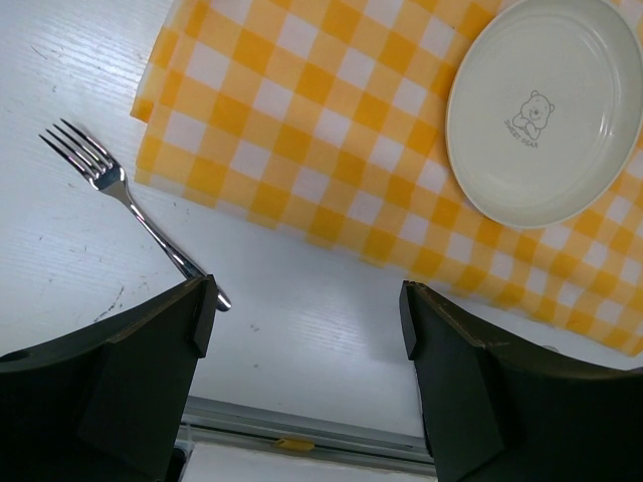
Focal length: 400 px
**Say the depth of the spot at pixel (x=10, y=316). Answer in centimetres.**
approximately 31.6 cm

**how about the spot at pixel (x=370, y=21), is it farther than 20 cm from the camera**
yep

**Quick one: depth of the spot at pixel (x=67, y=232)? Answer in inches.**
approximately 12.1 in

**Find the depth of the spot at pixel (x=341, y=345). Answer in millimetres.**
approximately 388 mm

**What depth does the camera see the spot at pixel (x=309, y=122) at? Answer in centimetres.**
approximately 31.5 cm

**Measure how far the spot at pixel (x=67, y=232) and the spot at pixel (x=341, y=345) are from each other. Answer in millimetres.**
approximately 257 mm

